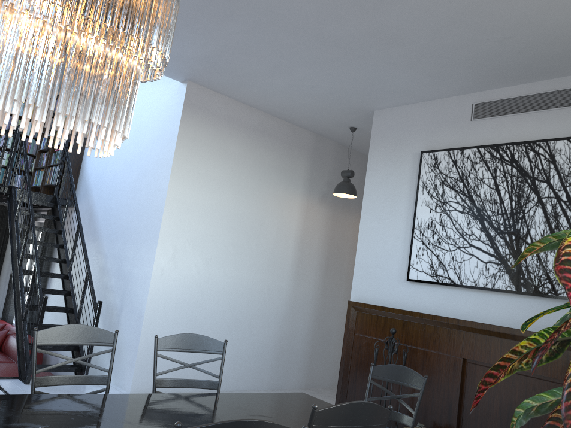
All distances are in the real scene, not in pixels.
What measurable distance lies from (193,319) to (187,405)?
11.2 ft

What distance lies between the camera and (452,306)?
4.71 m

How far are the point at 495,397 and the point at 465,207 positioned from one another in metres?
1.60

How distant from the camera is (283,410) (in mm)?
2636

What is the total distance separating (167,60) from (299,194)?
4.87m

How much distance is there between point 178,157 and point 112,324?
1997 millimetres

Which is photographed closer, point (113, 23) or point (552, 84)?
point (113, 23)

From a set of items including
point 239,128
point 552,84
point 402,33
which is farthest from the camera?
point 239,128

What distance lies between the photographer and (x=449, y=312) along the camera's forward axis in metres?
4.72

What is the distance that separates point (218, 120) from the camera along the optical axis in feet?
19.7

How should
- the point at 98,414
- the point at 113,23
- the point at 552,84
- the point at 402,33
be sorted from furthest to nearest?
1. the point at 552,84
2. the point at 402,33
3. the point at 98,414
4. the point at 113,23

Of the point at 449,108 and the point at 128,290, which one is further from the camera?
the point at 128,290

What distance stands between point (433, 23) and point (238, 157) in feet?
9.78

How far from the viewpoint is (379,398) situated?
3.01 metres

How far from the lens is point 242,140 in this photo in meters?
6.24

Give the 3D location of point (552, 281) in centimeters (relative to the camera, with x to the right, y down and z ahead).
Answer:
(205, 52, 410)

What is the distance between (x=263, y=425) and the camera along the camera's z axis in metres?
1.41

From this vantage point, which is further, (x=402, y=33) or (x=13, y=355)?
(x=13, y=355)

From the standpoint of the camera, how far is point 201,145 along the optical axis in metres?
5.86

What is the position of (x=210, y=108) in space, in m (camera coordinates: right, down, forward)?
(-0.85, -1.19, 5.94)

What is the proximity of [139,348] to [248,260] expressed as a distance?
1.59 metres

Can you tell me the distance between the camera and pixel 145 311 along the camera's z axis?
17.8ft

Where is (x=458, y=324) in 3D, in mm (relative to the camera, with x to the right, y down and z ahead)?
(1471, 939, 4556)
